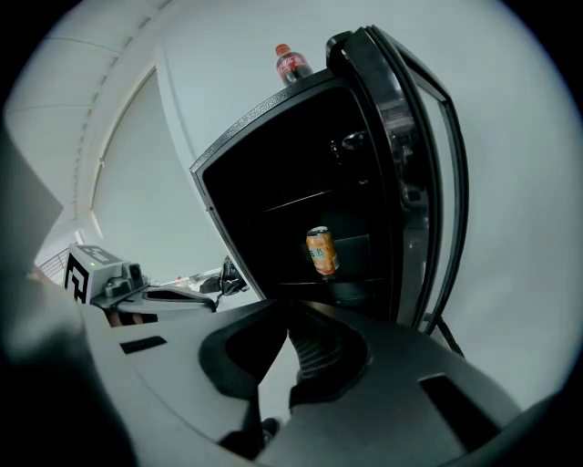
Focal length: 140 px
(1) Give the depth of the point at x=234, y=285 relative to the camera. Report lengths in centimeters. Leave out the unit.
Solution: 90.3
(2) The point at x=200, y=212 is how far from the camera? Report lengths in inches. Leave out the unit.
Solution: 28.8
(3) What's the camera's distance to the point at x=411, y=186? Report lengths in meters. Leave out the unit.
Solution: 0.114
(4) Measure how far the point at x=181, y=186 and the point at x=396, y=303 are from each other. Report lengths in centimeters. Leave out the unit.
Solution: 106.1
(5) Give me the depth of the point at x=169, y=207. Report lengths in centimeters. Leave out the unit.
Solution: 75.0
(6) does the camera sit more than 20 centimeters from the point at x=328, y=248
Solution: yes
